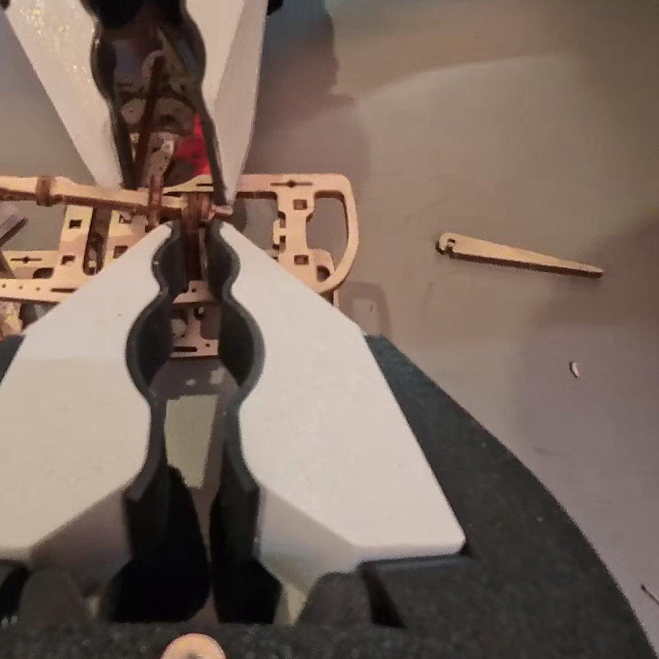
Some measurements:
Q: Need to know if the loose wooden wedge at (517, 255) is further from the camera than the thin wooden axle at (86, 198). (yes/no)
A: Yes
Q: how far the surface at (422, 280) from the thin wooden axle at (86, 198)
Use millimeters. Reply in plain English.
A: The distance of the surface at (422, 280) from the thin wooden axle at (86, 198) is about 120 mm.
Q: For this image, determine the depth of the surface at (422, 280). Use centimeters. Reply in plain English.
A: From where the picture was taken, the surface at (422, 280) is about 20.5 cm away.
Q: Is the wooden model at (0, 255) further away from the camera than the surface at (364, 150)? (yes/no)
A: No
